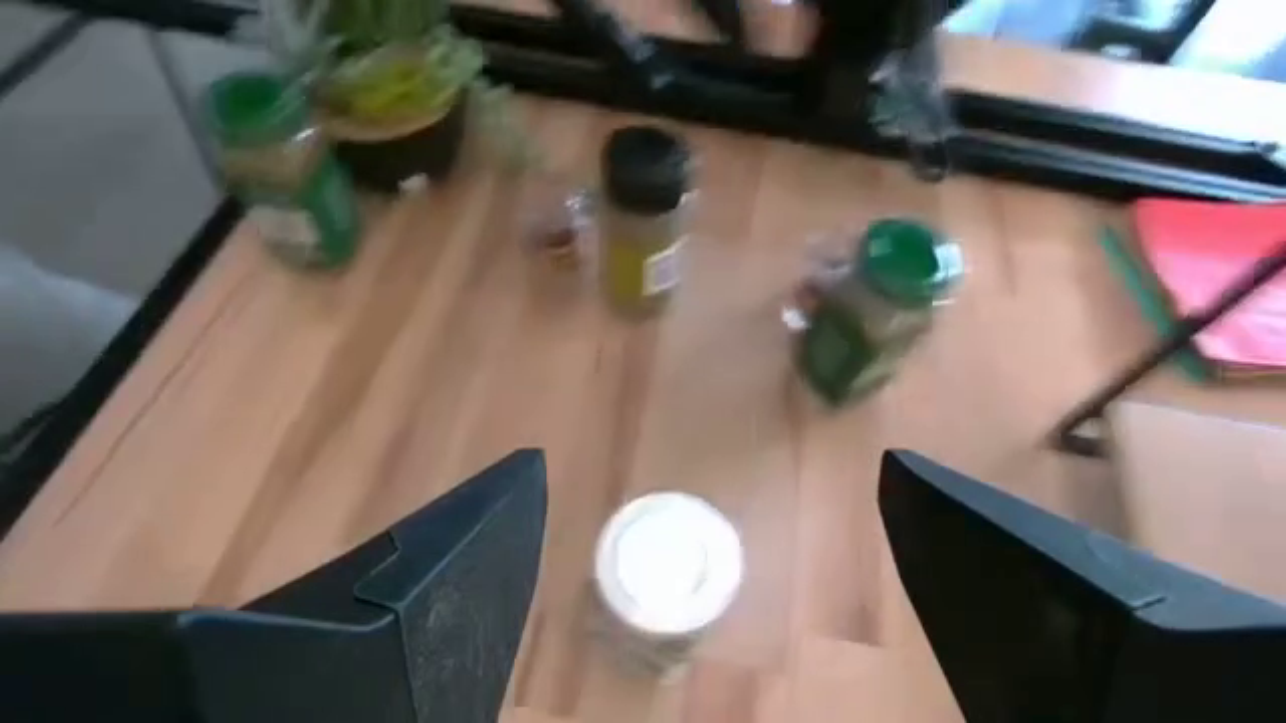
1. In terms of width, is the white cap at (668, 559) larger than 9 cm? True or false?
false
2. If the jar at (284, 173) were slid to the white cap at (668, 559), which way would it move in the image, down or up?
down
3. which way would the jar have to go, left or right, to be in the middle of the frame horizontally?
right
4. Is the jar too wide to grasp if the fingers open to 3 cm? True or false?
true
5. In the photo, does the jar lie right or left of the white cap at (668, 559)?
left
6. Looking at the white cap at (668, 559), would the jar have to come closer to the camera or go farther from it to end up there?
closer
